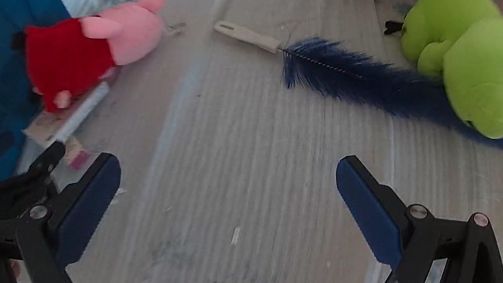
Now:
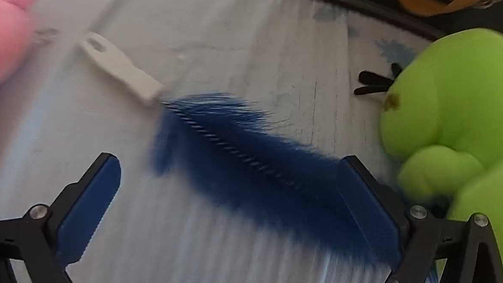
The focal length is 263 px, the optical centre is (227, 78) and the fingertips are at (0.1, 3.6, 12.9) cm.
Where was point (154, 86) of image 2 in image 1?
[276, 42]
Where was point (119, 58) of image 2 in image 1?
[246, 32]
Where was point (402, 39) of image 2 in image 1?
[409, 1]
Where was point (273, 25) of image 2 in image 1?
[330, 4]
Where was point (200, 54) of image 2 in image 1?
[294, 25]
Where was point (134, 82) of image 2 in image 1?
[262, 42]
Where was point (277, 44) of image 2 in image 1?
[335, 14]
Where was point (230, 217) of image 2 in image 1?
[334, 101]
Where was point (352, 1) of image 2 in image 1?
out of view
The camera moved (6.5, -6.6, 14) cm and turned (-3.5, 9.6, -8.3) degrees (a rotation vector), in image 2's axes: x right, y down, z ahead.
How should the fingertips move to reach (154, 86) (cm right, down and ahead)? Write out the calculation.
Match in image 1: (276, 42)
Lens distortion: small
Without the rotation = (276, 42) rotated by (3.5, -9.6, 8.3) degrees = (238, 31)
Disparity in x = 238 - 154 = 84 px
Pixels from centre = 238 - 227 = 11 px
Depth = (focal length * move right - pixels from centre * move ahead) / disparity = (263 * 6.5 - 11 * 14) / 84 = (1709.5 - 154) / 84 = 1555.5 / 84 = 18.5 cm
Right of the camera = (x - centre x) * depth / focal length = (154 - 227) * 18.5 / 263 = -5.1 cm
Down from the camera = (y - centre y) * depth / focal length = (86 - 78) * 18.5 / 263 = 0.6 cm
From the fingertips = (right, down, depth) - fingertips = (-5.1, 0.6, 18.5) - (0.1, 3.6, 12.9) = (-5.2, -3.0, 5.6) cm
Between the fingers? no
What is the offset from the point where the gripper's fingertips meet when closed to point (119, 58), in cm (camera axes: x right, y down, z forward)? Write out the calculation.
Match in image 1: (246, 32)
Lens distortion: too large to triangulate
Depth by eye ~ 20.1 cm
Right of the camera ~ -8.8 cm
Down from the camera ~ -1.7 cm
From the fingertips = (right, down, depth) - fingertips = (-8.8, -1.7, 20.1) - (0.1, 3.6, 12.9) = (-8.9, -5.3, 7.2) cm
Between the fingers? no
